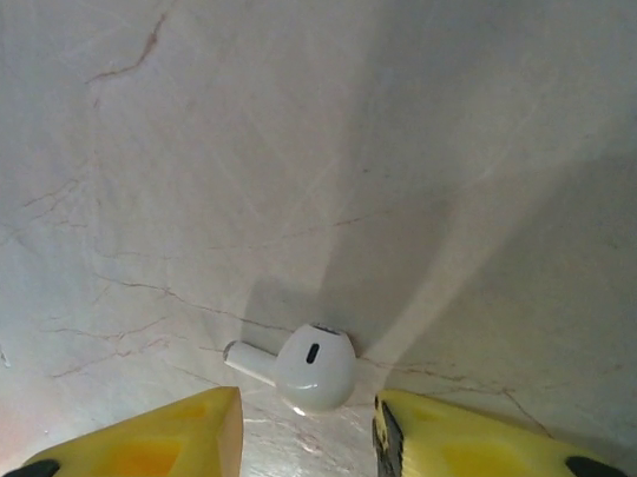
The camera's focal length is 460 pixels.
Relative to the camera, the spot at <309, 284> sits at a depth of 89 millimetres.
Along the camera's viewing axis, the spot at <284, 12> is 72 millimetres out.
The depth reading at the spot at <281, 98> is 78 millimetres.
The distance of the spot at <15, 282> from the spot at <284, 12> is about 136 millimetres.
